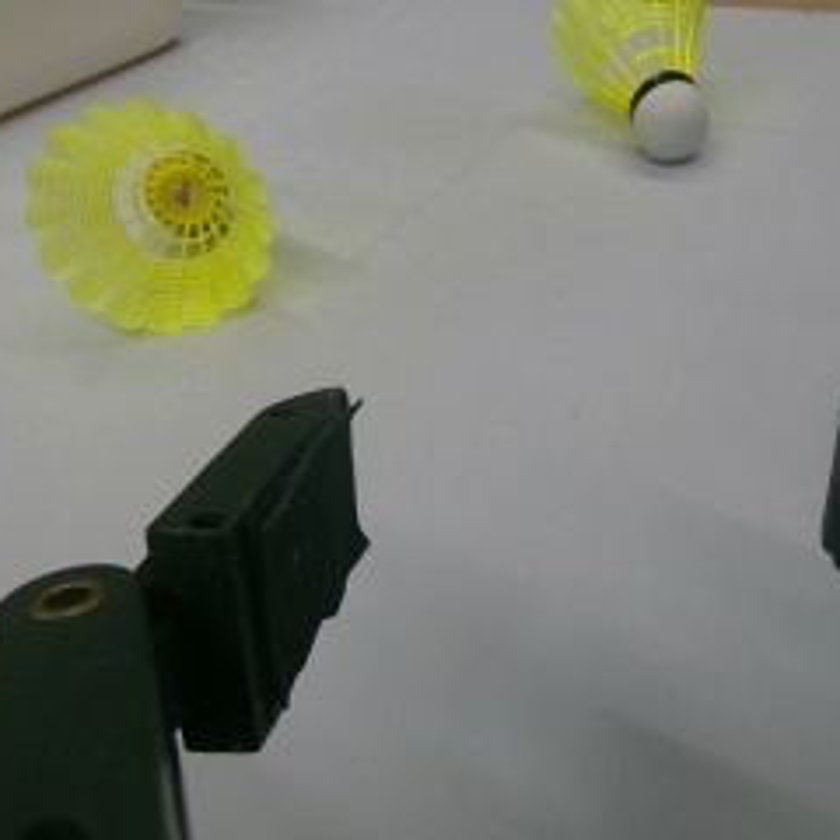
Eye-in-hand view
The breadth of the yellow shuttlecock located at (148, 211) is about 0.06 metres.
